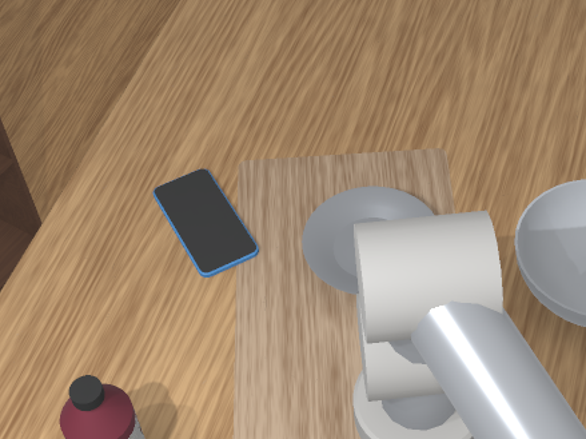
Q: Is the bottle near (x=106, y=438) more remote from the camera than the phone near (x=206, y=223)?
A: No.
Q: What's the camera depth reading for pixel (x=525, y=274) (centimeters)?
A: 114.5 centimeters.
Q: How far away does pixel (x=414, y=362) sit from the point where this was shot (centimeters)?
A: 97.7 centimeters.
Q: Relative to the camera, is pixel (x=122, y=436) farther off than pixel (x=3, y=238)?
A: No.
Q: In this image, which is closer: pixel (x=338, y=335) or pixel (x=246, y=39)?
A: Pixel (x=338, y=335).
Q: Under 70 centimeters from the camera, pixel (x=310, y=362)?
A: No.
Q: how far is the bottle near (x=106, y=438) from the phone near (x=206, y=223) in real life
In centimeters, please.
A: 35.4 centimeters.
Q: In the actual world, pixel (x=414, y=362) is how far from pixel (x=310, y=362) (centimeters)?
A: 22.3 centimeters.
